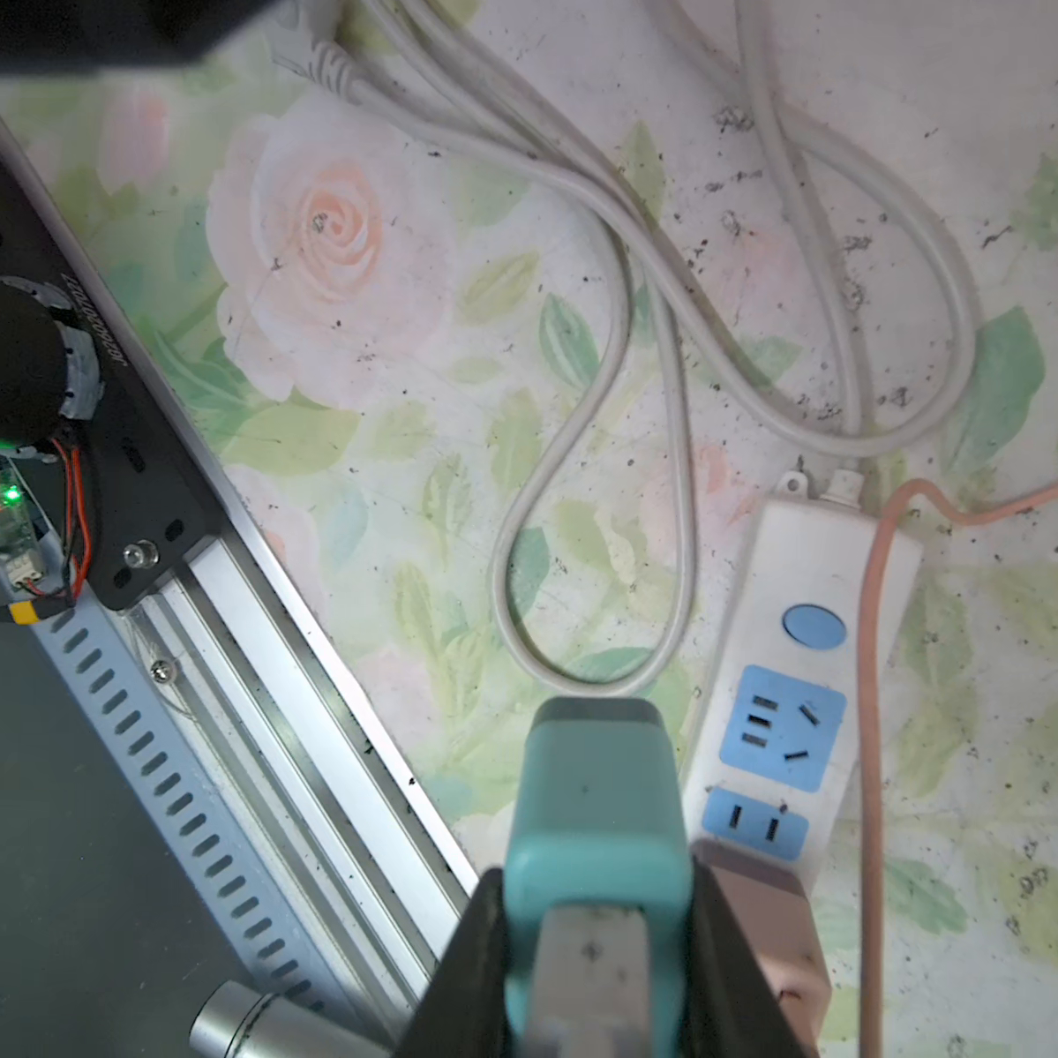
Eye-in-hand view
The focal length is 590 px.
Prompt: From the camera's view, which side of the teal plug should you push, left or right, to slide it away from the white power strip?
(a) left
(b) right
Response: (b) right

Prompt: To widen the gap between the white power strip and the teal plug by moving only the white power strip, should it be shoved right or left in the image?
(a) left
(b) right
Response: (b) right

